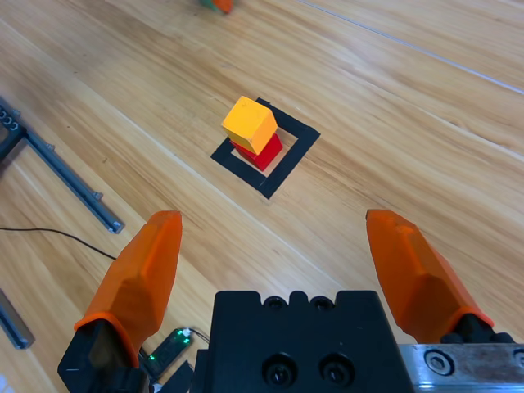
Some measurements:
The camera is 0.358 meters above the table.
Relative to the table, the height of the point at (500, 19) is 0.000 meters.
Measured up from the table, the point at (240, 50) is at 0.000 meters.
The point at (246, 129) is 0.080 meters above the table.
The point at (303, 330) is 0.280 meters above the table.
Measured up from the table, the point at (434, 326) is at 0.242 meters.
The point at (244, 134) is 0.080 meters above the table.
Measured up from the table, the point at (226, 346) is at 0.287 meters.
